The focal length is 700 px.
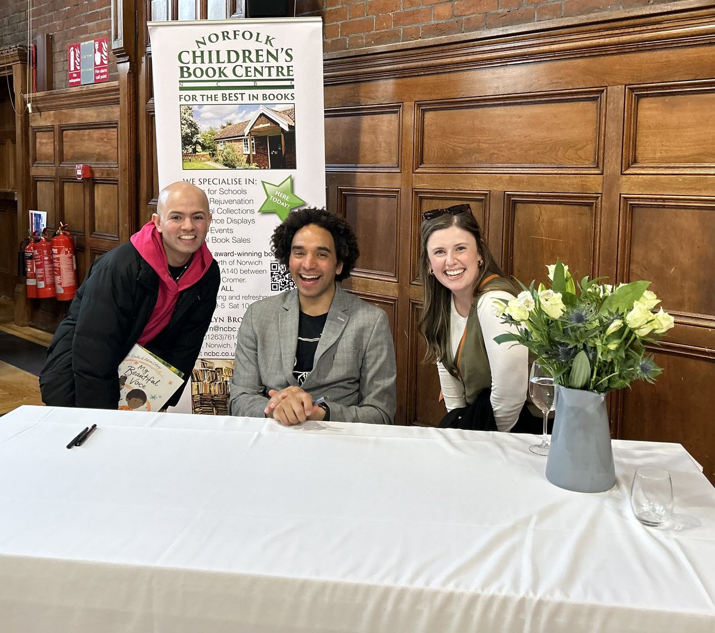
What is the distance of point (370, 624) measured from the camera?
1.05 meters

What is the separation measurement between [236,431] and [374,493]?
1.50 feet

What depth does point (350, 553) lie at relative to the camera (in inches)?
44.6

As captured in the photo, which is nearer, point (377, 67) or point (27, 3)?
point (377, 67)

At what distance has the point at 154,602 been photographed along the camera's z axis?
1.09m

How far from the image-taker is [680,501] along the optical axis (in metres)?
1.34

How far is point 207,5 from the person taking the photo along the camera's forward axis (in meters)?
4.37

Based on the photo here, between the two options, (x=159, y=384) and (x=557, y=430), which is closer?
(x=557, y=430)

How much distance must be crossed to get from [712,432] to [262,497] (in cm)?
216

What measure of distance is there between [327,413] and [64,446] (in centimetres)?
68

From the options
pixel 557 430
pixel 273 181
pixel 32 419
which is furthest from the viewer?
pixel 273 181

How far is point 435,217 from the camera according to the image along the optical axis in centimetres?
243

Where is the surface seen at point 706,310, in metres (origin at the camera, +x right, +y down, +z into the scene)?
(1.38, -0.02, 2.77)

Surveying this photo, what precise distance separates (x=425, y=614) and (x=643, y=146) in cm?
242

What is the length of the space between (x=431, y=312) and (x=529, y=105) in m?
1.34

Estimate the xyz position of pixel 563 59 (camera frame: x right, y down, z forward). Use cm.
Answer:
(89, -111, 304)

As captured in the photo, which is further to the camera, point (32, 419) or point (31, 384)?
point (31, 384)

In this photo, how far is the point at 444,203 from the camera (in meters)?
3.54

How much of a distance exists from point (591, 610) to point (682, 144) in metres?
2.28

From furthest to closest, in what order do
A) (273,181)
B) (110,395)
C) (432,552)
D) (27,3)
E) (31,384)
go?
(27,3) > (31,384) > (273,181) > (110,395) > (432,552)

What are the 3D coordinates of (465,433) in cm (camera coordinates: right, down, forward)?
(26, 28, 168)

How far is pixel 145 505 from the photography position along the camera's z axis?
1.29 meters

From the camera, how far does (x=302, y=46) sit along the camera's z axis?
3.48 metres
